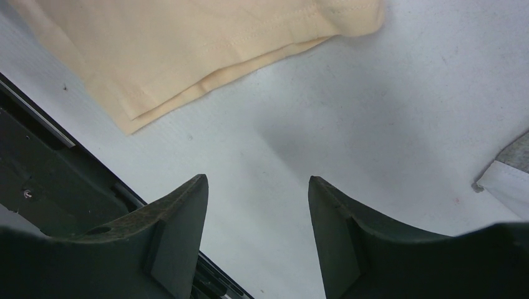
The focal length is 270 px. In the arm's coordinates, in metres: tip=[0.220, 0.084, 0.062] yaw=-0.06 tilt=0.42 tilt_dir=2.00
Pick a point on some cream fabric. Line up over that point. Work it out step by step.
Cream fabric: pixel (153, 51)
Where the gripper would land: (273, 137)
Offset right in the image ≈ -0.085 m
Offset up in the image ≈ 0.058 m
Image right, in the arm's axes = (cos(yaw), sin(yaw)) = (cos(-0.06), sin(-0.06)) = (0.998, -0.060)
Image up, in the arm's axes = (-sin(yaw), cos(yaw)) = (0.060, 0.998)
Move = offset right × image right + offset up × image up = -0.085 × (0.998, -0.060) + 0.058 × (0.060, 0.998) = (-0.081, 0.063) m
Goal = tip + move = (0.220, 0.084) + (-0.081, 0.063) = (0.139, 0.147) m
Length of the move = √((-0.081)² + 0.063²) = 0.103 m
Already lined up (within 0.02 m)? 0.103 ≥ 0.02, so no
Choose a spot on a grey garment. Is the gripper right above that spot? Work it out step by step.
Grey garment: pixel (513, 156)
Where the gripper would land: (273, 137)
Offset right in the image ≈ 0.149 m
Offset up in the image ≈ 0.006 m (measured in the arm's xy plane; from this camera angle, the point appears below the landing spot)
Image right, in the arm's axes = (cos(yaw), sin(yaw)) = (cos(-0.06), sin(-0.06)) = (0.998, -0.060)
Image up, in the arm's axes = (-sin(yaw), cos(yaw)) = (0.060, 0.998)
Move = offset right × image right + offset up × image up = 0.149 × (0.998, -0.060) + 0.006 × (0.060, 0.998) = (0.149, -0.003) m
Goal = tip + move = (0.220, 0.084) + (0.149, -0.003) = (0.369, 0.081) m
Length of the move = √(0.149² + (-0.003)²) = 0.149 m
Lined up (within 0.02 m)? 0.149 ≥ 0.02, so no
